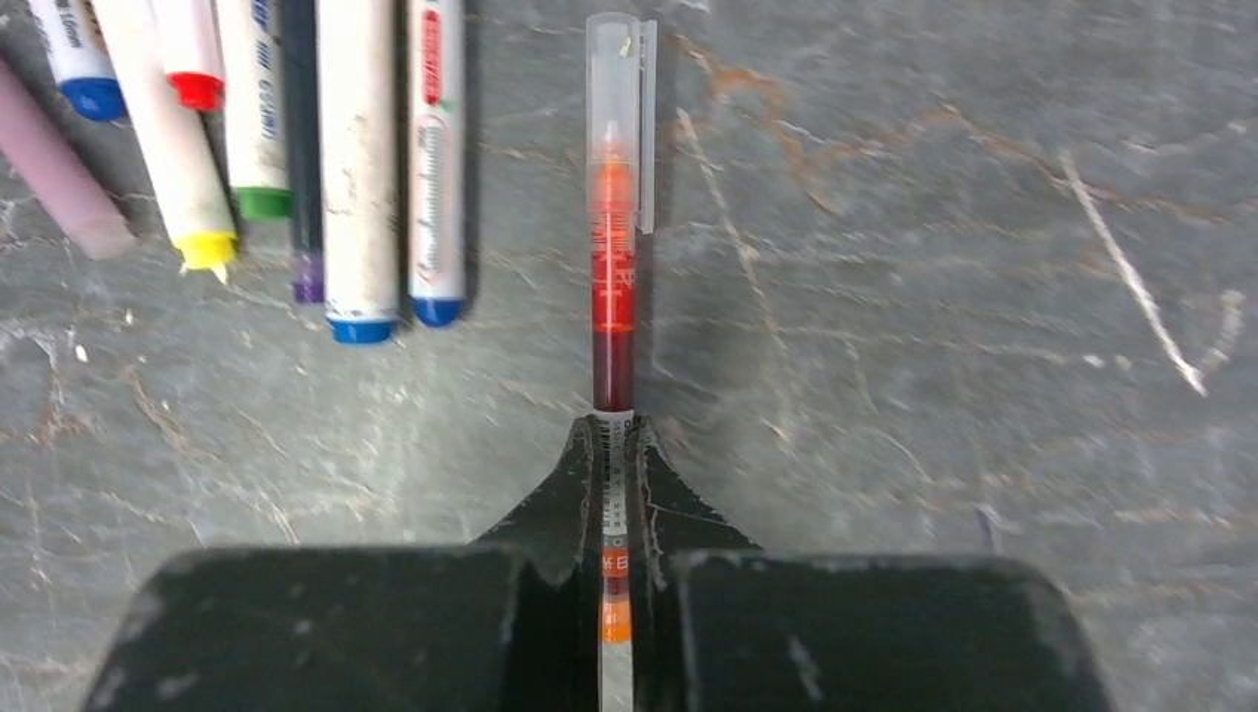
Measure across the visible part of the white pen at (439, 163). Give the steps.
Actual size ≈ 1.1 cm
Opposite edges: (410, 163), (463, 163)
Size in pixels = 463 - 410 = 53 px
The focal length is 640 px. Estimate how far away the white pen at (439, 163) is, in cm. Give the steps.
Depth = focal length * actual size / size in pixels = 640 * 1.1 / 53 = 13.3 cm
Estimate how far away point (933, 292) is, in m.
0.153
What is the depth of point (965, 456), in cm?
15.9
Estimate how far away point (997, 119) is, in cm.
14.6
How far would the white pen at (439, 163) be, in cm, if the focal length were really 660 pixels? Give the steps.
Depth = focal length * actual size / size in pixels = 660 * 1.1 / 53 = 13.7 cm
